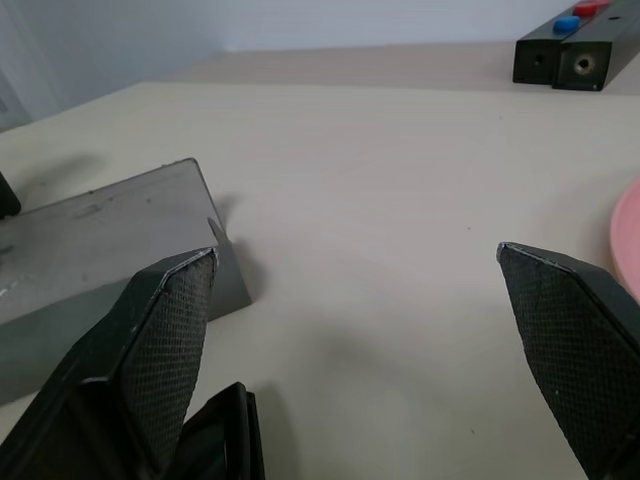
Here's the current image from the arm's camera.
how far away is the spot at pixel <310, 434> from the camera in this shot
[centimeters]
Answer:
approximately 13.6 cm
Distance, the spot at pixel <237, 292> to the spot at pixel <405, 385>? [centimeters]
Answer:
approximately 8.5 cm
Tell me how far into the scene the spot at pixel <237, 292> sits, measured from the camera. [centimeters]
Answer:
approximately 18.3 cm
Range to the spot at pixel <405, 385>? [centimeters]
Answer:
approximately 14.0 cm
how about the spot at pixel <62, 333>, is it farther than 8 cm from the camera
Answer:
yes
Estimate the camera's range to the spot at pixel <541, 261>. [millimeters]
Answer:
approximately 81 mm
